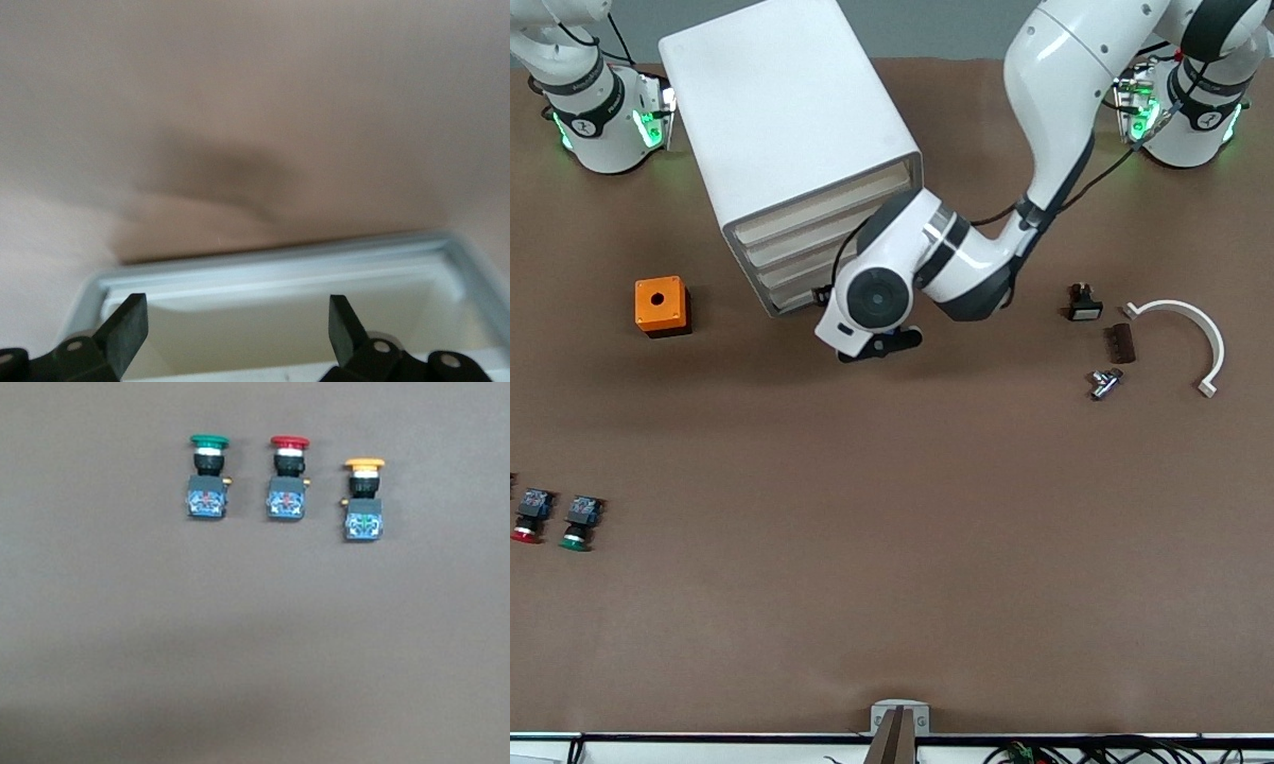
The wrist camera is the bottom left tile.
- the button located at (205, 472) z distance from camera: 0.573 m
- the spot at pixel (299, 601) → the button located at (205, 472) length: 0.158 m
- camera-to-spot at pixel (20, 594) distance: 0.621 m
